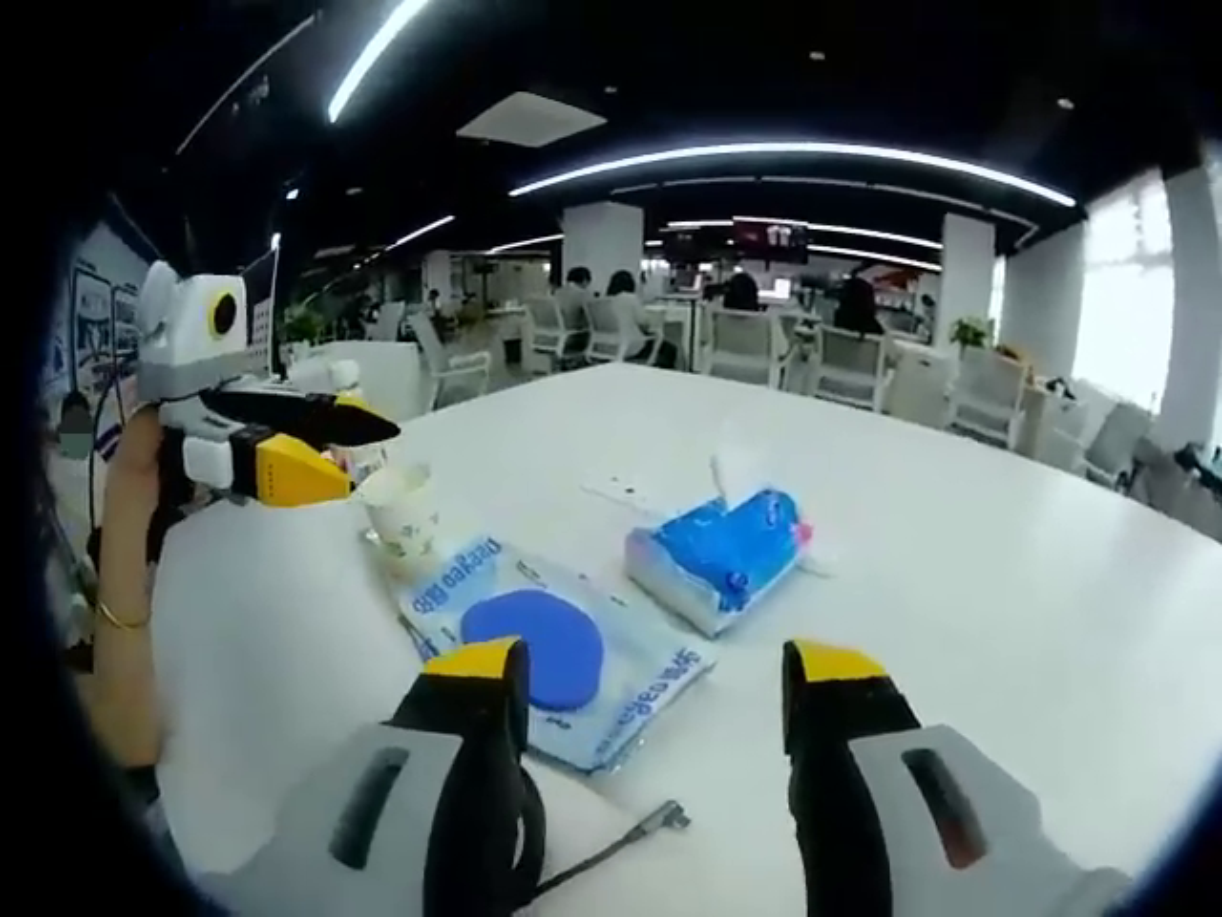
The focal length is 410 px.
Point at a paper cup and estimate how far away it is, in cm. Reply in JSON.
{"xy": [417, 539], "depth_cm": 29.9}
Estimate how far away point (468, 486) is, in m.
0.47
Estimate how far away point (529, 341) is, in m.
3.81
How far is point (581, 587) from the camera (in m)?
0.29
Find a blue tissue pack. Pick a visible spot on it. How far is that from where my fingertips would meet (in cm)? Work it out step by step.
Where the fingertips would meet: pixel (679, 634), depth ≈ 12.8 cm
Blue tissue pack: pixel (711, 562), depth ≈ 27.3 cm
Forward = object depth - fingertip depth = 27.3 - 12.8 = 14.5 cm
Right of the fingertips ≈ 3.4 cm
Down from the fingertips ≈ 0.9 cm
Distance = √(forward² + right² + down²) = √(14.5² + 3.4² + 0.9²) = 14.9 cm
